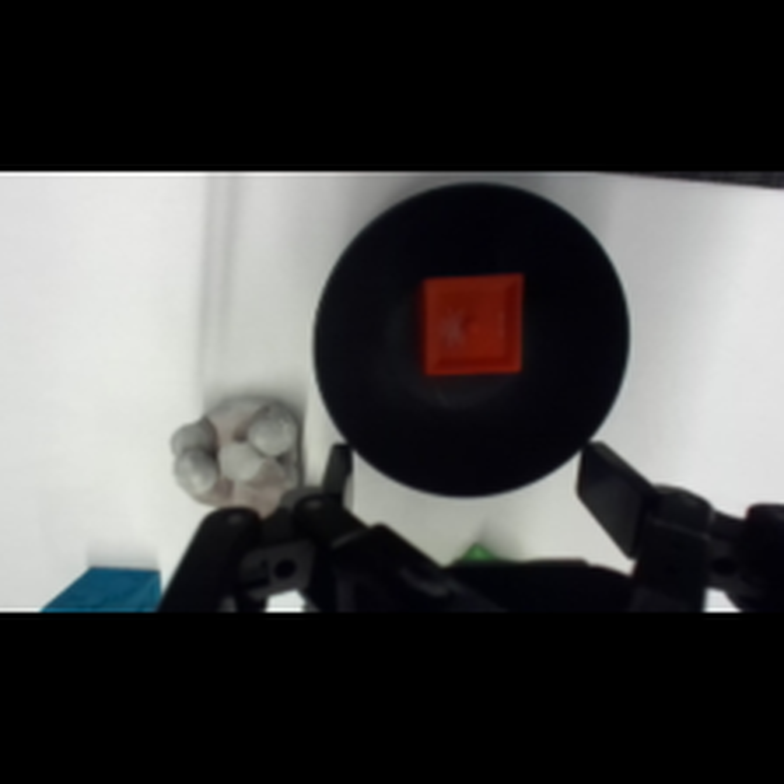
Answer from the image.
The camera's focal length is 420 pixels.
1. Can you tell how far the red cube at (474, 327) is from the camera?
260 mm
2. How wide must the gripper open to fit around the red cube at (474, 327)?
59 mm
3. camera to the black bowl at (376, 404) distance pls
279 mm
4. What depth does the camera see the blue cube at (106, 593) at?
303 mm
